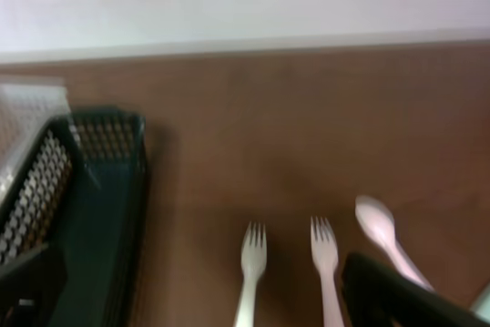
In image terms, to be aligned with the gripper, the green basket at pixel (96, 229) must travel to the right.
The horizontal direction the thin white handle at pixel (245, 313) must move in the image to reach the green basket at pixel (96, 229) is left.
Along the image's vertical axis, the thin white handle at pixel (245, 313) is displaced from the green basket at pixel (96, 229) in this direction: down.
